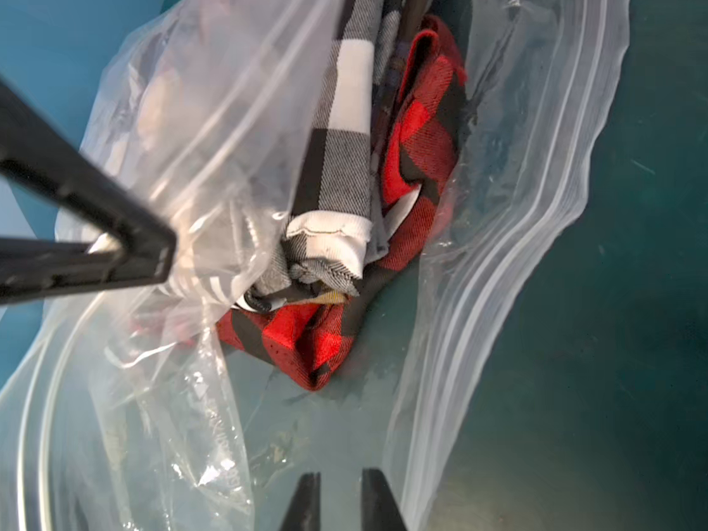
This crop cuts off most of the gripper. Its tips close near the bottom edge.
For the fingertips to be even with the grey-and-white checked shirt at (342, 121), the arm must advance 5.1 in.
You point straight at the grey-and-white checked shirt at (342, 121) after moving 0.2 in right and 2.3 in up.
